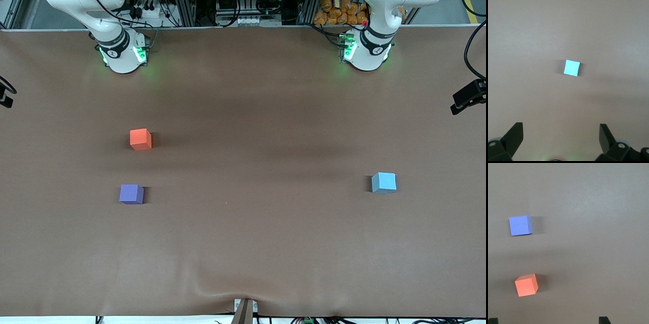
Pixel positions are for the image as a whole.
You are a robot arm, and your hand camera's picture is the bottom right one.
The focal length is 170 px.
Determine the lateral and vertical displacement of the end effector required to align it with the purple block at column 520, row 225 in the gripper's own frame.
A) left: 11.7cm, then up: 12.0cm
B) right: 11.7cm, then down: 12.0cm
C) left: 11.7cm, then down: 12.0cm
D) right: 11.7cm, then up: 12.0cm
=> A) left: 11.7cm, then up: 12.0cm
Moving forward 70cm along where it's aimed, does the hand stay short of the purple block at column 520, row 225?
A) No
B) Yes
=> A) No
